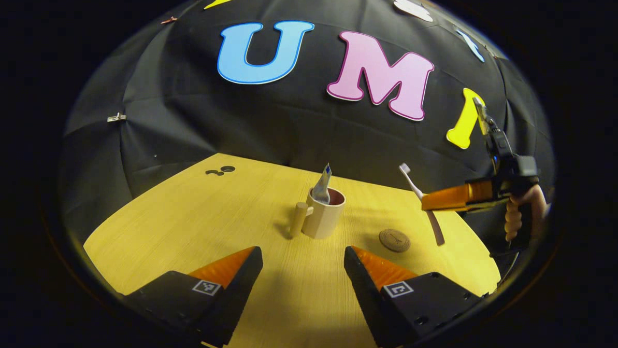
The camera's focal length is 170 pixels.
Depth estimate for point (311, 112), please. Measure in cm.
49.1 centimeters.

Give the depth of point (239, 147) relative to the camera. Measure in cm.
58.7 centimeters.

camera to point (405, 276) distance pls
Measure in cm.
7.7 centimeters.

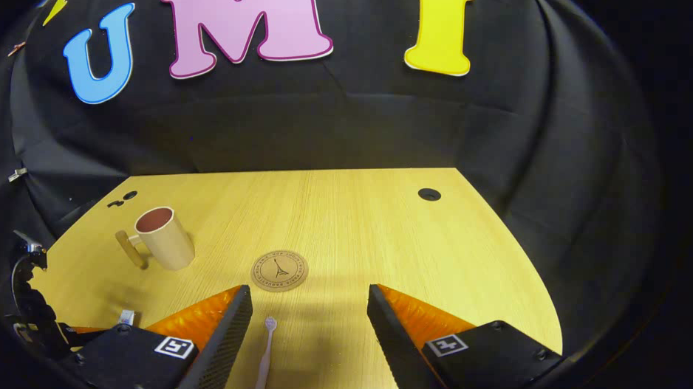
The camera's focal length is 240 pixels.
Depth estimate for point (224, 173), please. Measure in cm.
61.6 centimeters.

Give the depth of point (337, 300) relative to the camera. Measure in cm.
29.9 centimeters.

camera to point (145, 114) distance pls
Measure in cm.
41.9 centimeters.

